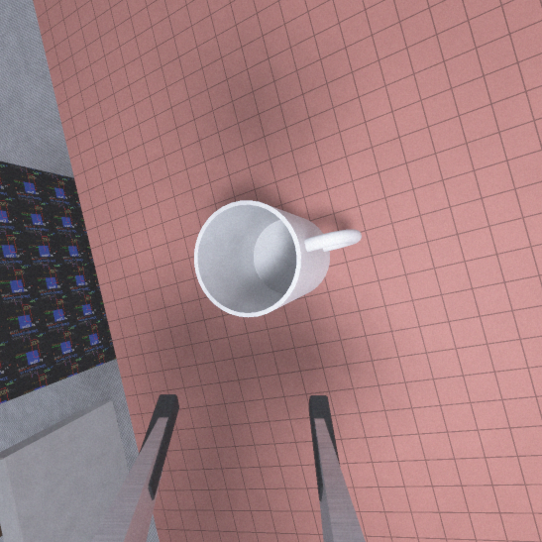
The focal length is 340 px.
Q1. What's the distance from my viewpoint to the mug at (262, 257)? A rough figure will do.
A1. 35 centimeters

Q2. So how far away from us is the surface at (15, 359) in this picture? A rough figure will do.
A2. 117 centimeters

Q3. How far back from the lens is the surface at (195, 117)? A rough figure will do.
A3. 37 centimeters

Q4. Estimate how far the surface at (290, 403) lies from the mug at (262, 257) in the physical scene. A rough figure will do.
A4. 16 centimeters

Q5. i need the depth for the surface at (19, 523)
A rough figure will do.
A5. 115 centimeters

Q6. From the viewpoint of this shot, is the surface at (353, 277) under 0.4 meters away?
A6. yep

